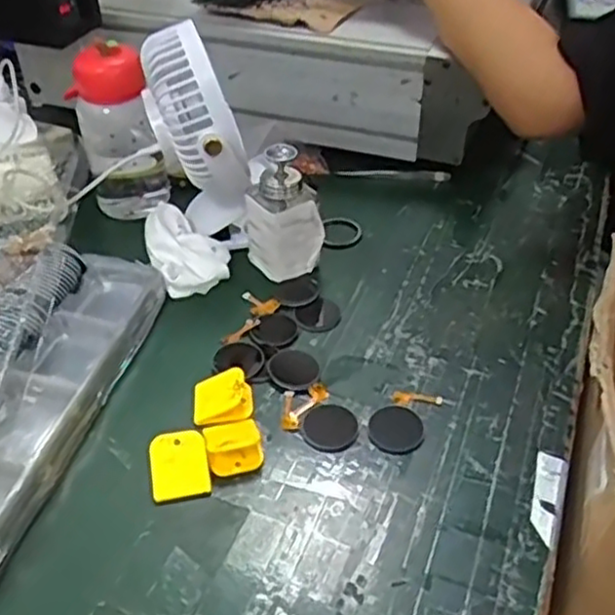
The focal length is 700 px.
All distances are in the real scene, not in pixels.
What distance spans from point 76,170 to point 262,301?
238 millimetres

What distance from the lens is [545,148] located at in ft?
2.462

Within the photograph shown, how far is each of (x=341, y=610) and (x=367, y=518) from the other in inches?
2.55

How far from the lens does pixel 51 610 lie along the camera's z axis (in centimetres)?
41.6

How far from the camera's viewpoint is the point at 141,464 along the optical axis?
19.21 inches

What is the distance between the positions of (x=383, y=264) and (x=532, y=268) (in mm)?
138

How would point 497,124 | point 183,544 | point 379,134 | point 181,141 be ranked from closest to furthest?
point 183,544, point 181,141, point 497,124, point 379,134

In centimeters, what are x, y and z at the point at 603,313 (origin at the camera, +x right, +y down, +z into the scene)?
(21.6, 0.4, 51.3)

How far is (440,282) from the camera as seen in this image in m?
0.639

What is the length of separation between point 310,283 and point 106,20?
0.393 meters

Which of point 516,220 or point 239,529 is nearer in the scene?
point 239,529

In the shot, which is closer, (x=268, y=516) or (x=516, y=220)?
(x=268, y=516)

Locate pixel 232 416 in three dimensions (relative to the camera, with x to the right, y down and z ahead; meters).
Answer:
(-0.055, 0.081, 0.519)

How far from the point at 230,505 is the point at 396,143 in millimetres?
441

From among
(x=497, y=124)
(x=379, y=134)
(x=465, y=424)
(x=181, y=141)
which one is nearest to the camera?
(x=465, y=424)

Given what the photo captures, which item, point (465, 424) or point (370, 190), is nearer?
point (465, 424)

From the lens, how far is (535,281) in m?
0.637

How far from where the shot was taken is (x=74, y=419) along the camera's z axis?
0.504m

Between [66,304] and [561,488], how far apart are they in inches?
16.02

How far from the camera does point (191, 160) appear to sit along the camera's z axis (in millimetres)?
597

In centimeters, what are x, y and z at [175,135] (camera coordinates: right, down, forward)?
(-11.3, -14.8, 60.1)

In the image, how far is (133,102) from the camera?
66.8 centimetres

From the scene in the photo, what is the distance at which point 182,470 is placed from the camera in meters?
0.477
